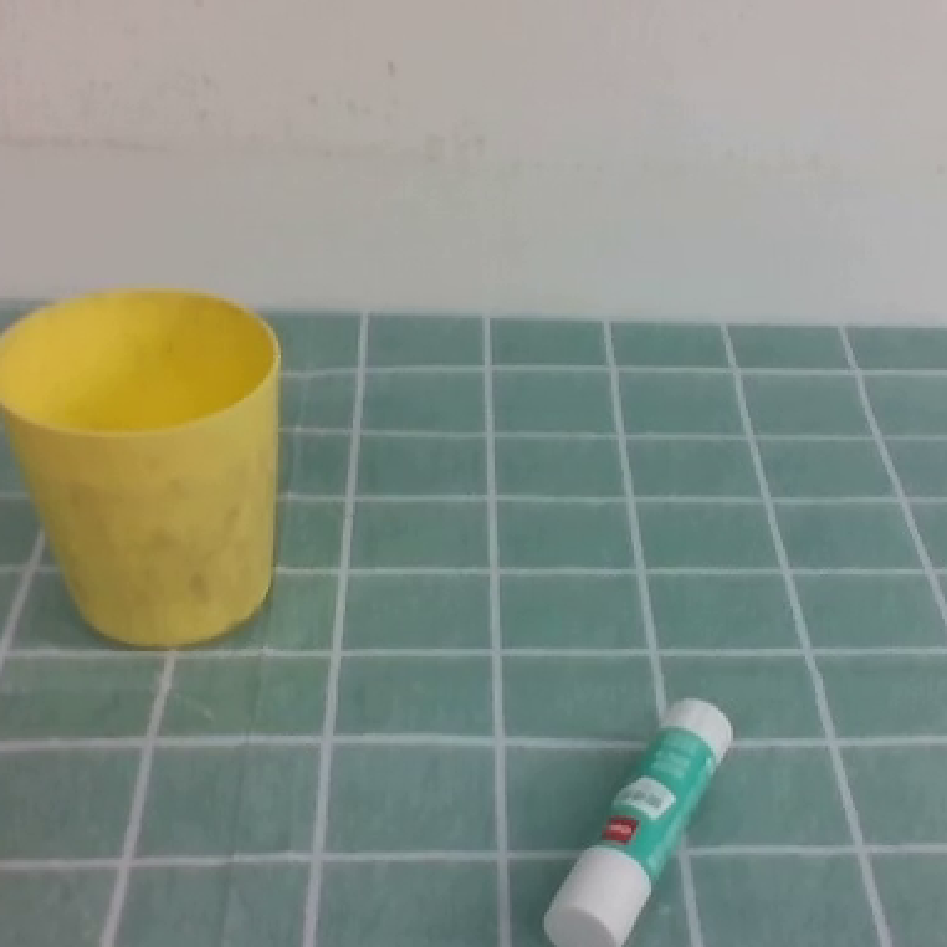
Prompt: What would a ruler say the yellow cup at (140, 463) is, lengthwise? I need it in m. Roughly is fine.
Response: 0.11 m

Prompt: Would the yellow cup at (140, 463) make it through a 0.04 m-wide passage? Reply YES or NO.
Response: NO

